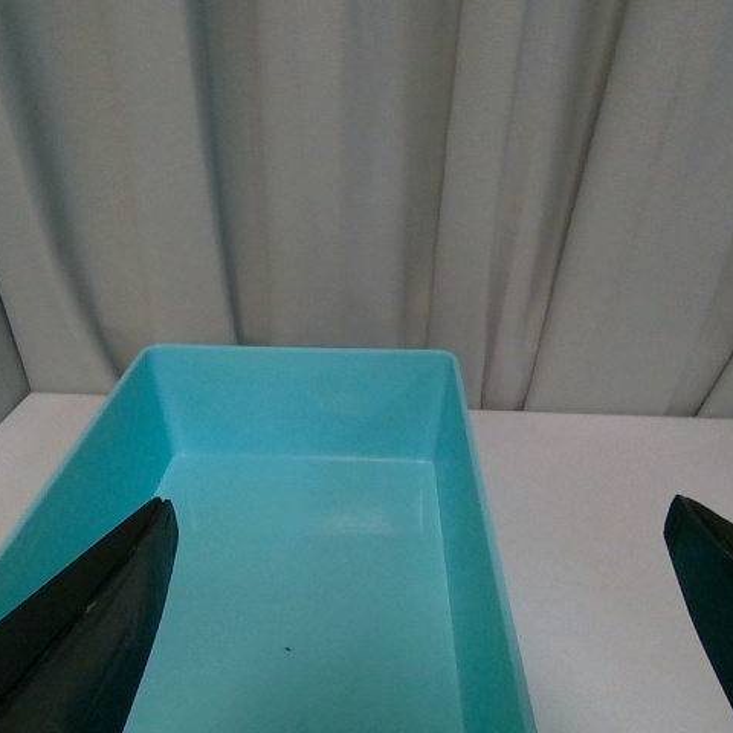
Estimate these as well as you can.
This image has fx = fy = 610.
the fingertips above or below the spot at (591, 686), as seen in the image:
above
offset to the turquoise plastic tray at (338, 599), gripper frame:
left 0.021 meters / down 0.250 meters / forward 0.189 meters
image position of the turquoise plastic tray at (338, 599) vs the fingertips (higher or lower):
lower
